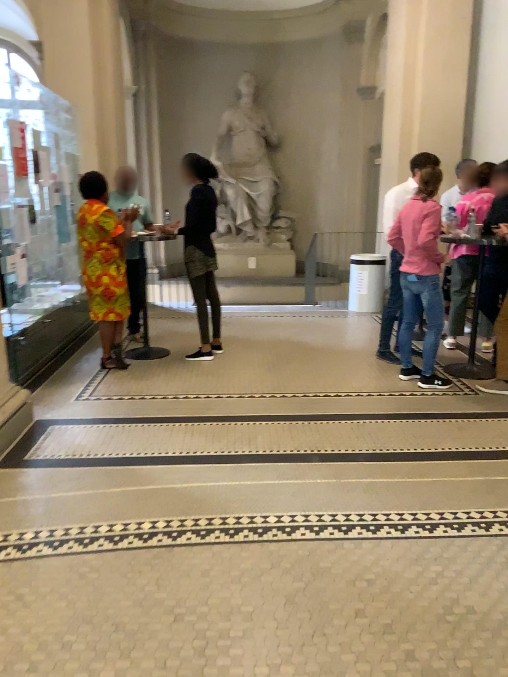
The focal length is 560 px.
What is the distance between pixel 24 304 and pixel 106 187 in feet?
3.69

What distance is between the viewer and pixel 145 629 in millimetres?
1908

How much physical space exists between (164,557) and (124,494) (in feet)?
1.82

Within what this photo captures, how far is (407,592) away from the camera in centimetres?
209

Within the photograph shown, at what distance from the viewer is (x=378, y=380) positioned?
4.47 metres

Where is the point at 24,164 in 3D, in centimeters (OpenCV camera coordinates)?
(-181, -135, 441)

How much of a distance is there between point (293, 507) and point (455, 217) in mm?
2811

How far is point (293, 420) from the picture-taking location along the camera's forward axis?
146 inches

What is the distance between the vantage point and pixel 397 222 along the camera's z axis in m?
4.30

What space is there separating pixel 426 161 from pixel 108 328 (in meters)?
2.82

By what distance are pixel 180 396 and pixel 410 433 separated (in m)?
1.66

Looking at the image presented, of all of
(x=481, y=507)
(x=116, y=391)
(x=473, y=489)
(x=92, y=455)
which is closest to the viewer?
(x=481, y=507)

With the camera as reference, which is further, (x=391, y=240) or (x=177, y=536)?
(x=391, y=240)

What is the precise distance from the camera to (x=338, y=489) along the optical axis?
2.79 metres

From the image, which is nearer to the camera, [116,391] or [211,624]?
[211,624]

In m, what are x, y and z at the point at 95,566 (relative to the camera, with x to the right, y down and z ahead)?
(-0.64, 0.91, 2.24)

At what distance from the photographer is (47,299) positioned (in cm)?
472

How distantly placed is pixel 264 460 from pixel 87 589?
125 centimetres

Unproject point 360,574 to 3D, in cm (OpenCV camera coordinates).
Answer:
(41, 92, 219)

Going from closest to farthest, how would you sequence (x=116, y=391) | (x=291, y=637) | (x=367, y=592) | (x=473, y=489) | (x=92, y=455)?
(x=291, y=637), (x=367, y=592), (x=473, y=489), (x=92, y=455), (x=116, y=391)

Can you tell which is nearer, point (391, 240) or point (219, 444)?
point (219, 444)

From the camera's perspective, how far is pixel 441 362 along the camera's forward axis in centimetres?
492

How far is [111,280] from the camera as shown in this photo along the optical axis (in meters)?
4.52
